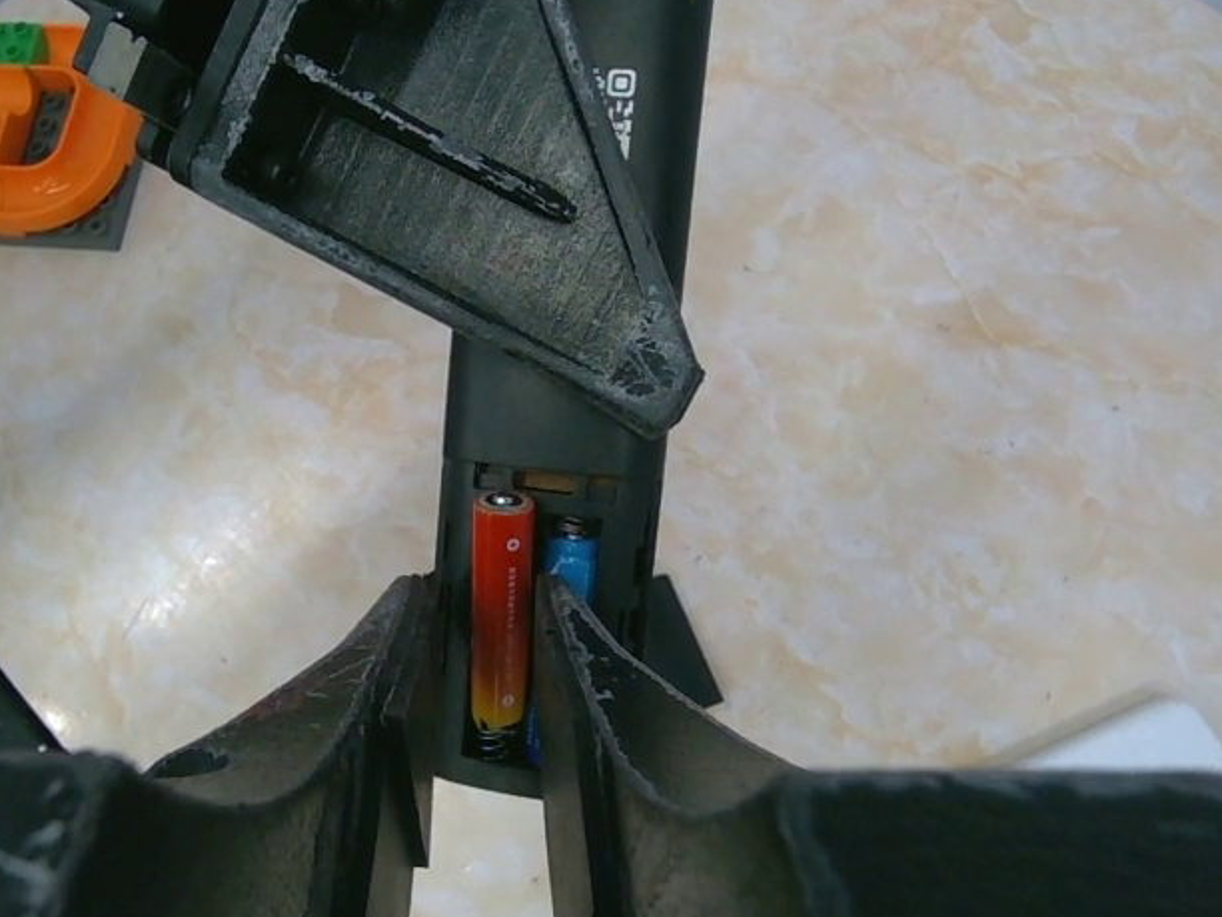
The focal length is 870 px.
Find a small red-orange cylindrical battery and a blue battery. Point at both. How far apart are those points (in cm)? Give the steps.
Small red-orange cylindrical battery: pixel (502, 522), depth ≈ 14.2 cm
Blue battery: pixel (572, 546), depth ≈ 14.8 cm
Difference in the image plane ≈ 1.3 cm
Depth difference = 14.8 - 14.2 = 0.6 cm
Distance = √(difference in the image plane² + depth difference²) = √(1.3² + 0.6²) = 1.4 cm
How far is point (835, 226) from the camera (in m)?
0.449
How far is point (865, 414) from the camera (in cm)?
41.7
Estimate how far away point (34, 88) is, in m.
0.477
